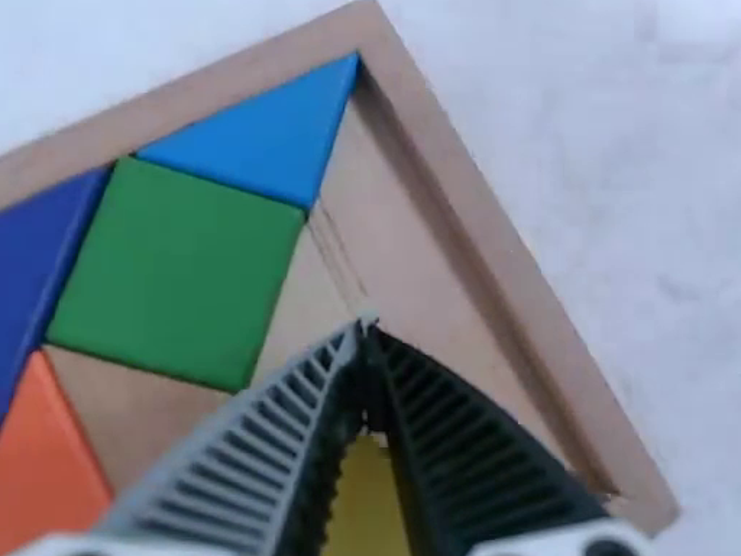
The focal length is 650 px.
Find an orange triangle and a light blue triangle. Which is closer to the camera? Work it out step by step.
Orange triangle: at (29, 481), depth ≈ 11.4 cm
Light blue triangle: at (265, 142), depth ≈ 13.5 cm
Depths: 11.4 < 13.5
Closer: orange triangle
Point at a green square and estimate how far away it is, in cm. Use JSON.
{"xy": [180, 270], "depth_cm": 12.7}
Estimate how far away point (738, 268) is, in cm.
14.5
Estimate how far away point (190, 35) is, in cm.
14.3
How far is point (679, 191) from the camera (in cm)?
14.8
